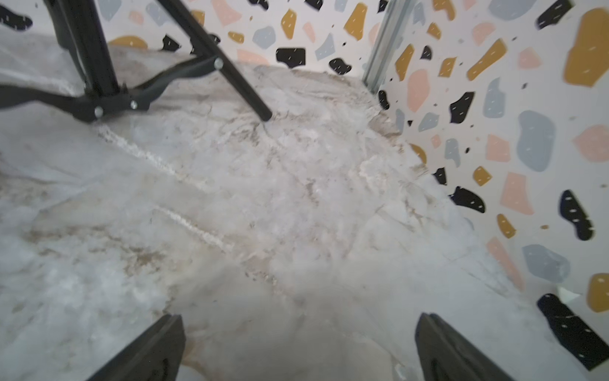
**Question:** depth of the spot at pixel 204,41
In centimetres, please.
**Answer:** The camera is 21.9 centimetres from the spot at pixel 204,41.

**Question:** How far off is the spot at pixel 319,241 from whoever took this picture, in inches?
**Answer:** Roughly 8.0 inches from the viewpoint.

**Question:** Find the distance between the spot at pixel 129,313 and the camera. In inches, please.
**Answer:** Its depth is about 5.6 inches.

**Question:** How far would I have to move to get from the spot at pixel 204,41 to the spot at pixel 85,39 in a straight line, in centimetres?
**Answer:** I get 9.0 centimetres.

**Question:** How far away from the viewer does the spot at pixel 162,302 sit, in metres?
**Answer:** The camera is 0.150 metres from the spot at pixel 162,302.

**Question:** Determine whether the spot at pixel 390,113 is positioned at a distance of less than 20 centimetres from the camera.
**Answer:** No

